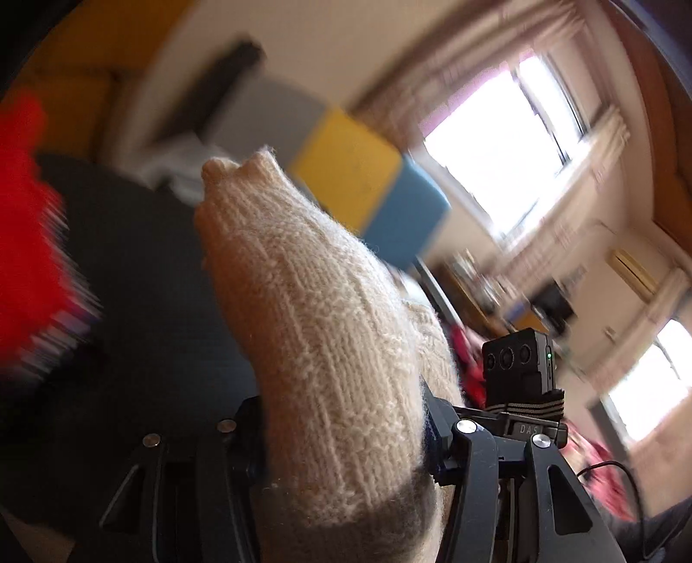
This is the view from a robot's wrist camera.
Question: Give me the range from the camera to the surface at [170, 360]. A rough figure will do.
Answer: The depth is 24 cm.

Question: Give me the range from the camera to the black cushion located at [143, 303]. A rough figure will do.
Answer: The depth is 26 cm.

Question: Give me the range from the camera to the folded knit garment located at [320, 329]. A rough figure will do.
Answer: The depth is 8 cm.

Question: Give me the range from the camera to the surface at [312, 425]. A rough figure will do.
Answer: The depth is 7 cm.

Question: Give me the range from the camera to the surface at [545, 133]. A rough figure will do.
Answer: The depth is 130 cm.

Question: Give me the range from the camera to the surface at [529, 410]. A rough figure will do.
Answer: The depth is 18 cm.

